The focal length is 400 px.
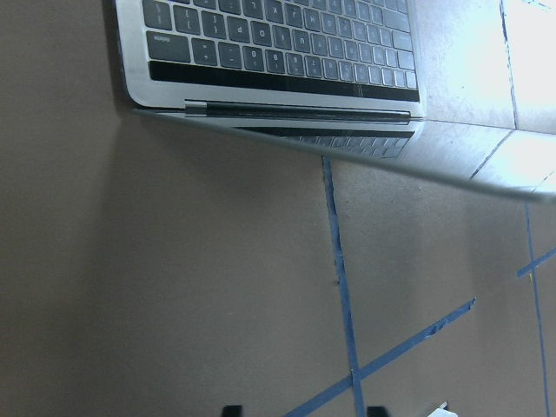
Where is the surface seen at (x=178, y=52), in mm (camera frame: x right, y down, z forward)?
(-60, -95, 243)

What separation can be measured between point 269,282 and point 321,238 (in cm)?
6.0

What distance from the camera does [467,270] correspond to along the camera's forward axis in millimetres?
463

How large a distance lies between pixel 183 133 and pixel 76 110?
0.202ft

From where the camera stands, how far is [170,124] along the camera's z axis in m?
0.247

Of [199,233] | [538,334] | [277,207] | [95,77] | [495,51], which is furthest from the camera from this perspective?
[538,334]

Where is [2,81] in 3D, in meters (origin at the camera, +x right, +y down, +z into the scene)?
(-0.133, -0.063, 0.194)

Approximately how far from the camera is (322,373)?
313 mm

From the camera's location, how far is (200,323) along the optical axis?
251mm

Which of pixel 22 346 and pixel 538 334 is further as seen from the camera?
pixel 538 334

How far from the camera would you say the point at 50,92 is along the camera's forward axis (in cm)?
20.7

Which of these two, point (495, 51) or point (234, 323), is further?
point (495, 51)

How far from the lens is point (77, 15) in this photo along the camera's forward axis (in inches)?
8.52

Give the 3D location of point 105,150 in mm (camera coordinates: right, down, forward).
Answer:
(-95, -33, 222)

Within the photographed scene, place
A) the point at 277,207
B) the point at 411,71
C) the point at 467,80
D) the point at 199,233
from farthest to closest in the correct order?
1. the point at 467,80
2. the point at 411,71
3. the point at 277,207
4. the point at 199,233

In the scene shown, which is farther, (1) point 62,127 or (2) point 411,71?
(2) point 411,71

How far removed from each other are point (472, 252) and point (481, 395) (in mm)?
166

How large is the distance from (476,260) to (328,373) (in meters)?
0.260

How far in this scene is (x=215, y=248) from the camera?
0.261 m

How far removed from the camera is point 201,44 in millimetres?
253

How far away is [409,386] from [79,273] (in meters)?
0.314

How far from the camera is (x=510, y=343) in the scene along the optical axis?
52.2cm

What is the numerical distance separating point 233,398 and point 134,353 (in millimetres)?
76
